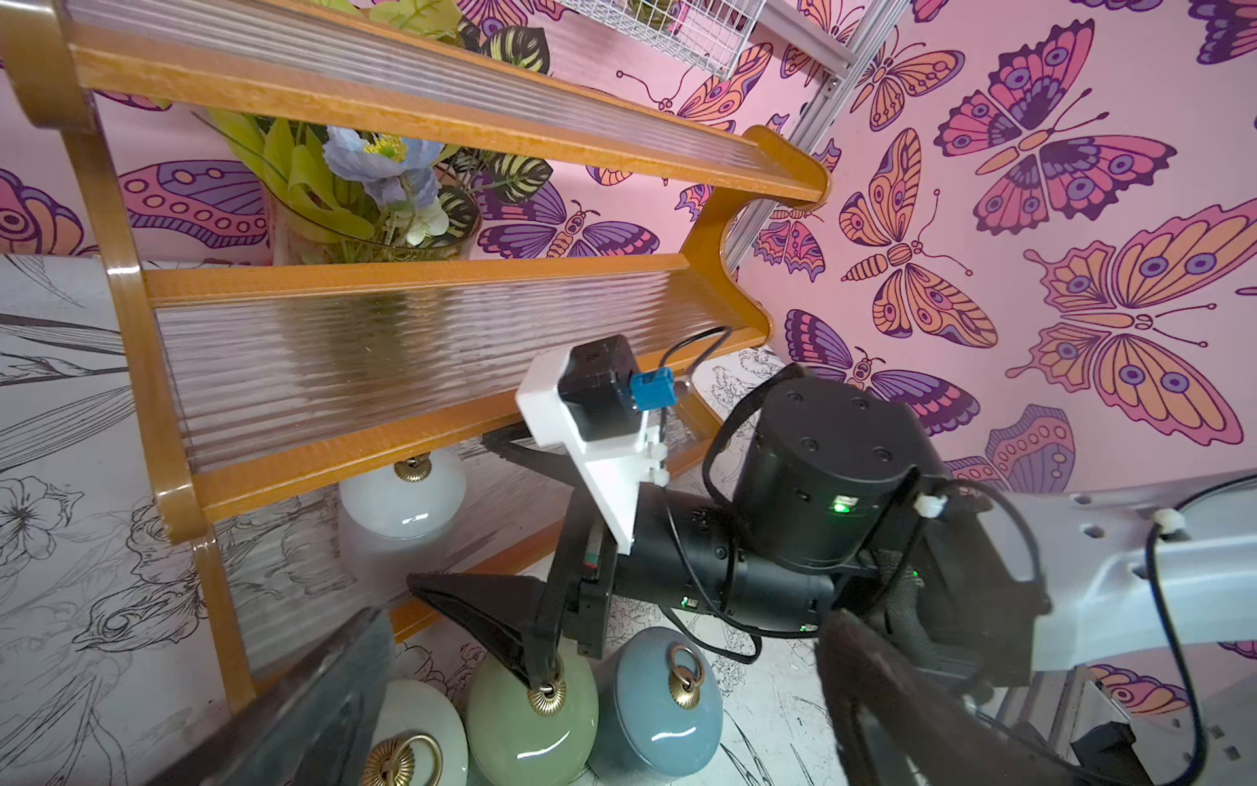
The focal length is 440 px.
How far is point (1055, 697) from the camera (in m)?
0.507
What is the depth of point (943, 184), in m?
0.639
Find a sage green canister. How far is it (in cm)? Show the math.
Position in the image: (529, 720)
Opposite edges: (465, 717), (599, 717)
Size in pixels = 599 - 465 = 134 px
Physical size ~ 7.3 cm
Depth = focal length * physical size / size in pixels = 440 * 7.3 / 134 = 24.0 cm
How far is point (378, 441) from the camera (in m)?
0.216
